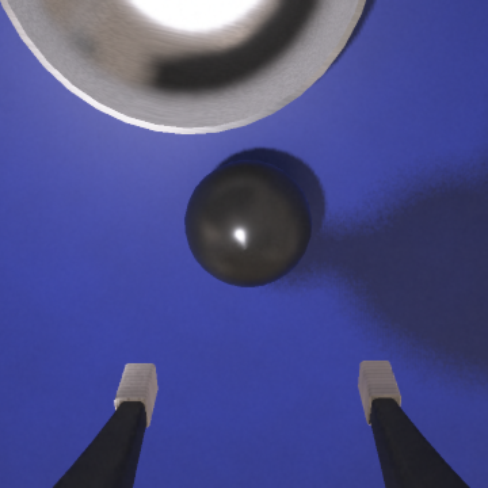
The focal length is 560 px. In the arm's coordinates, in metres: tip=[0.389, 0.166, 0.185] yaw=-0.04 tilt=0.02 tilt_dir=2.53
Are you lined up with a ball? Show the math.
Ball: at (248, 222)
Going straight down, the gripper lands at: (260, 241)
Error right in the picture ~ -0.005 m
Error up in the picture ~ 0.009 m
Picture right, in the arm's axes = (cos(yaw), sin(yaw)) = (cos(-0.04), sin(-0.04)) = (0.999, -0.040)
Picture up, in the arm's axes = (-sin(yaw), cos(yaw)) = (0.040, 0.999)
Move = error right * picture right + error up * picture up = -0.005 * (0.999, -0.040) + 0.009 * (0.040, 0.999) = (-0.005, 0.009) m
Goal = tip + move = (0.389, 0.166) + (-0.005, 0.009) = (0.384, 0.175) m
Length of the move = sqrt((-0.005)**2 + 0.009**2) = 0.010 m
Lined up (within 0.02 m)? 0.010 < 0.02, so yes
